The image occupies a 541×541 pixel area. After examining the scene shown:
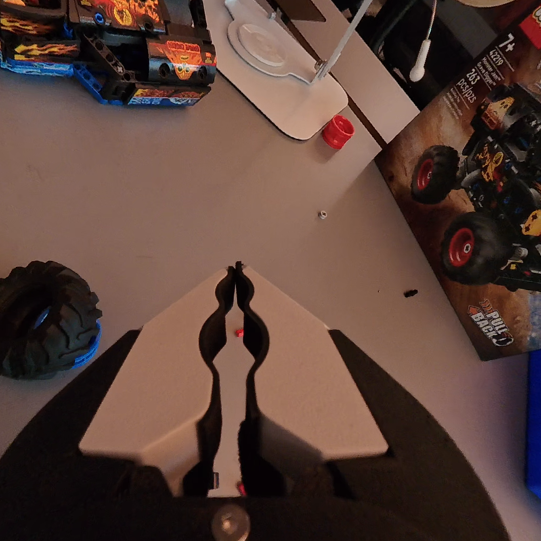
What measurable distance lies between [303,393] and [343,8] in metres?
2.672

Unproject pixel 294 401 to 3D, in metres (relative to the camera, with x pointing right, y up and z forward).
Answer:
(0.005, -0.030, 0.072)

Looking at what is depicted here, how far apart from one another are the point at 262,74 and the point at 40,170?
27.4 centimetres

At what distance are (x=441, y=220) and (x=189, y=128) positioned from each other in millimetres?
272

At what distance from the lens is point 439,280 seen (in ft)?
1.246

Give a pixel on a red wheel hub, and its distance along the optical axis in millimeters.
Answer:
(337, 131), 384 millimeters

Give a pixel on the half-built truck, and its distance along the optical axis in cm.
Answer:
(98, 26), 20.7 cm

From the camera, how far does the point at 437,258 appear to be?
0.379 metres

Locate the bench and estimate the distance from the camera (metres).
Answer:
(141,181), 0.242 metres

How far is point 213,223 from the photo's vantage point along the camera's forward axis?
10.17 inches

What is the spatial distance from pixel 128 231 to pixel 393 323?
0.243m

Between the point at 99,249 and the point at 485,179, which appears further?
the point at 485,179

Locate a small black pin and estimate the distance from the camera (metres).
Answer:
[411, 293], 0.339 metres

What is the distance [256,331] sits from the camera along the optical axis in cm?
10.1

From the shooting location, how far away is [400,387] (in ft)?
0.260

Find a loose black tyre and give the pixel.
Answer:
[34,319]

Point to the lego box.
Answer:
[518,172]

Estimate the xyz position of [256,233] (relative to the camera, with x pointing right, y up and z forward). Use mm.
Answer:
(-14, 29, 277)

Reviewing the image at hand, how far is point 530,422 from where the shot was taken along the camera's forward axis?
13.33 inches

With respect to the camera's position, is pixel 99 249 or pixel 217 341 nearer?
pixel 217 341

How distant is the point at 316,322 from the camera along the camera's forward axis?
3.92 inches

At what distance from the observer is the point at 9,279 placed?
0.144m
